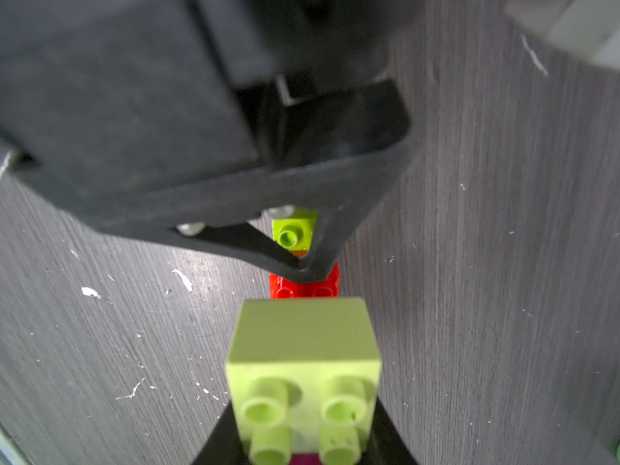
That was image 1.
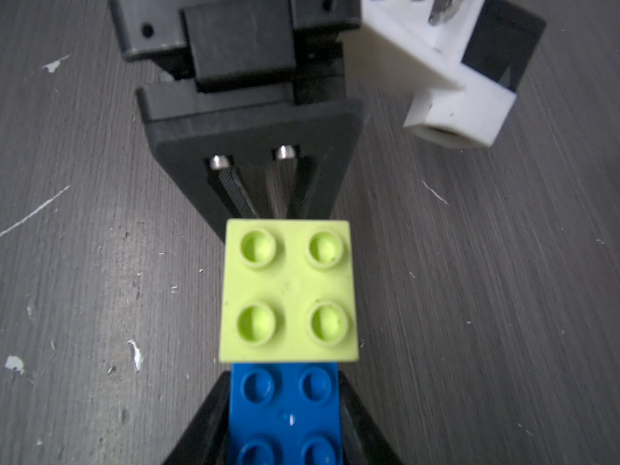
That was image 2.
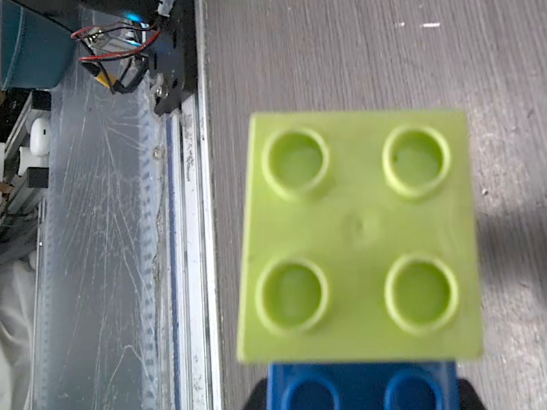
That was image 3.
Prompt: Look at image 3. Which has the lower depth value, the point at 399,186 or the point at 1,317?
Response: The point at 399,186.

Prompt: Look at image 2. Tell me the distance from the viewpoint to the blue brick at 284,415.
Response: 2.7 in.

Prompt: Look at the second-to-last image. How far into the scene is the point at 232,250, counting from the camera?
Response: 2.7 in.

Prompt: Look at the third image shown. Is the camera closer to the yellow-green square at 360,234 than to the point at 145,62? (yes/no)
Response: Yes.

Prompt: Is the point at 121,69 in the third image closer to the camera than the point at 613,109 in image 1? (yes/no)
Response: No.

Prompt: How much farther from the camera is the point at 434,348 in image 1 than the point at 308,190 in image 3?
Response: 4.3 in.

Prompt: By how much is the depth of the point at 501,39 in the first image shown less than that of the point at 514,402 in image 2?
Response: 1.6 in.

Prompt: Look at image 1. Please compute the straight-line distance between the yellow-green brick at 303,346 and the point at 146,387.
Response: 7.8 in.

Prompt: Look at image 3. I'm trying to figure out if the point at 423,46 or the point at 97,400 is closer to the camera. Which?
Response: The point at 423,46.

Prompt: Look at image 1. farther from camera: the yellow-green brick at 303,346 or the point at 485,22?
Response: The point at 485,22.

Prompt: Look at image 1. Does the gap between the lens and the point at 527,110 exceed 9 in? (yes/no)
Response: No.

